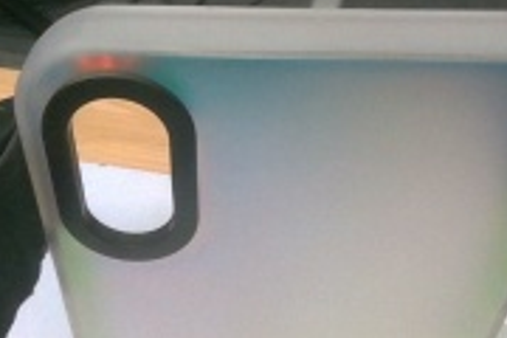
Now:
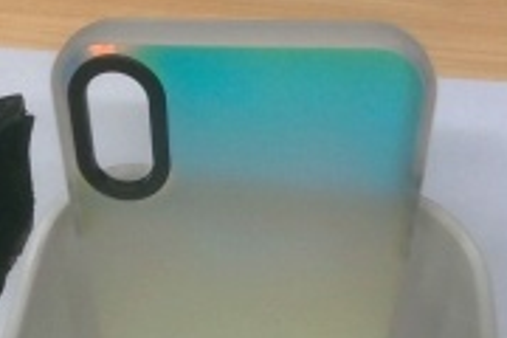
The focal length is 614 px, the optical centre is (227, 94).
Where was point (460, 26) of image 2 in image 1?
out of view
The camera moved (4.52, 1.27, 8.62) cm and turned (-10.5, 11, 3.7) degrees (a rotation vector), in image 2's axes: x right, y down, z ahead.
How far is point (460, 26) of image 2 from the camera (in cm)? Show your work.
Same point in image 1: out of view, so can't triangulate
Depth by eye ≈ 31.3 cm
